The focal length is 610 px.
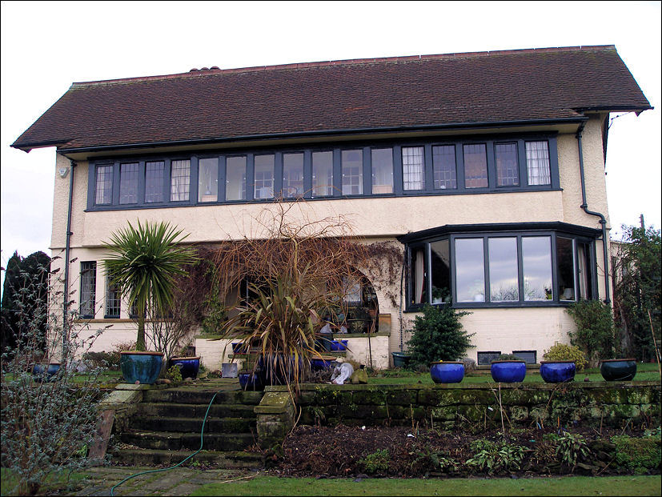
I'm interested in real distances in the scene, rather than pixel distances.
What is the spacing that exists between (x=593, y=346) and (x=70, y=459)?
36.3 ft

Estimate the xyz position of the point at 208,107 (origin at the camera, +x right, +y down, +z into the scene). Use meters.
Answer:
(-3.67, -4.22, 18.19)

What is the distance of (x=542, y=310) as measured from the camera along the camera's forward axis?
14.0 m

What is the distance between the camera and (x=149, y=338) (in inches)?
611

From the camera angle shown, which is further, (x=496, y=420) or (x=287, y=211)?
(x=287, y=211)

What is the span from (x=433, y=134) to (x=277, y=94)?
18.1 ft

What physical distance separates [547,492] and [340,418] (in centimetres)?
328

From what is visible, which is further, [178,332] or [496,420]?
[178,332]

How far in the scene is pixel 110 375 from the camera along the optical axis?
44.7 feet

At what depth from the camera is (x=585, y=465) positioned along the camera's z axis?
7.04 meters

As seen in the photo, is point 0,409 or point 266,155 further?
point 266,155

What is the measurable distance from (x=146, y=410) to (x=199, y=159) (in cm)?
897

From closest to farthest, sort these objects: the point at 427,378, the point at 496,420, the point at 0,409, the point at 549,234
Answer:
1. the point at 0,409
2. the point at 496,420
3. the point at 427,378
4. the point at 549,234

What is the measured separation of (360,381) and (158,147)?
32.9 ft

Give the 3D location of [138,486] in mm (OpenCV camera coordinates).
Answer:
(-2149, 2660, 6797)

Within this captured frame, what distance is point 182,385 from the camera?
1052cm

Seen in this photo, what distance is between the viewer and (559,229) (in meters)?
14.3

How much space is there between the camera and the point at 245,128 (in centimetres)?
1648

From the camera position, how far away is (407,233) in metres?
15.4

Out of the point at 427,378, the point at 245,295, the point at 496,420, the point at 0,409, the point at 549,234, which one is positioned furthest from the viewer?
the point at 245,295

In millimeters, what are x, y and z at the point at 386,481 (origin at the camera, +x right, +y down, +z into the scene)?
(624, 2630, 6859)

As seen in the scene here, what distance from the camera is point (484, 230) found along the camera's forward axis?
47.1ft

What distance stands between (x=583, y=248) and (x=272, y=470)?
426 inches
